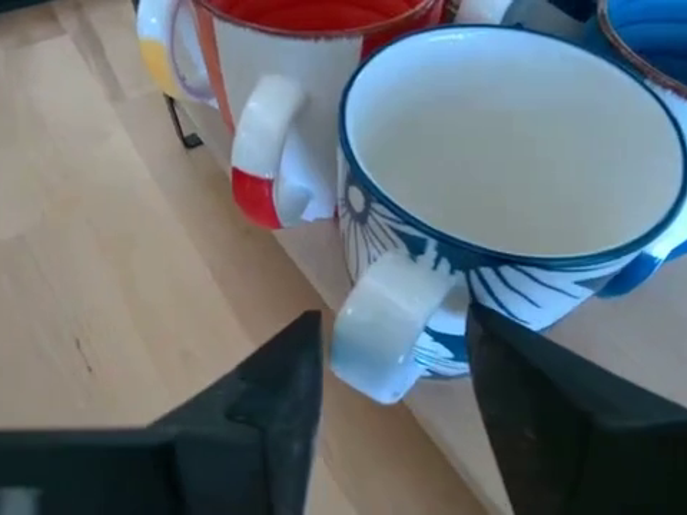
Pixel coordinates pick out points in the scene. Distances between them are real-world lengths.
Straight-line distance, point (79, 146) to point (16, 346): 0.144 metres.
Between point (468, 279) and point (441, 92), the one lying at greater depth is point (441, 92).
Measured from the camera, the closer of point (199, 249) and point (649, 324) is point (649, 324).
From the viewpoint of this photo, point (225, 149) is 0.255 metres away.
From the lens, point (16, 346) is about 0.234 metres away.
Measured from the camera, point (79, 146) is 0.313 metres away.
